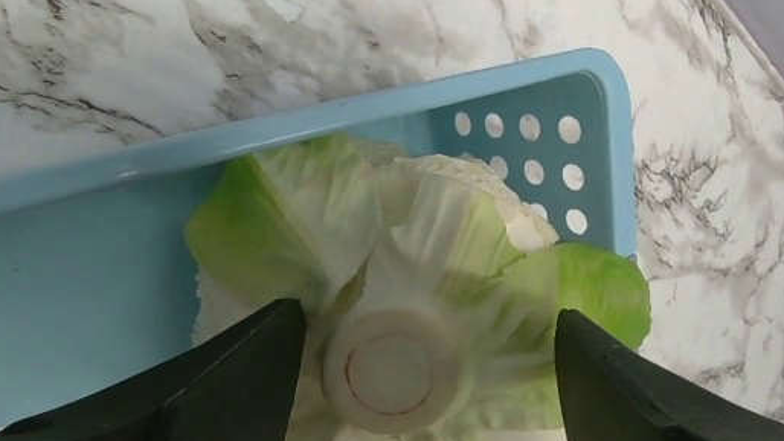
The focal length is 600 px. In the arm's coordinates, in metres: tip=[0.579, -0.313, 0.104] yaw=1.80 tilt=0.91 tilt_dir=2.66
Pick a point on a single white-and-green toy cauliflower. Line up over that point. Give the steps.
Single white-and-green toy cauliflower: pixel (415, 226)
Spot straight below the gripper: (424, 323)
Gap right in the image ~ -0.001 m
Gap up in the image ~ 0.025 m
Image right, in the arm's axes = (cos(yaw), sin(yaw)) = (cos(1.80), sin(1.80)) = (-0.227, 0.974)
Image up, in the arm's axes = (-sin(yaw), cos(yaw)) = (-0.974, -0.227)
Move = gap right * image right + gap up * image up = -0.001 * (-0.227, 0.974) + 0.025 * (-0.974, -0.227) = (-0.024, -0.007) m
Goal = tip + move = (0.579, -0.313) + (-0.024, -0.007) = (0.555, -0.320) m
Length of the move = sqrt((-0.024)**2 + (-0.007)**2) = 0.025 m
Lined up to begin with (within 0.02 m)? 0.025 >= 0.02, so no
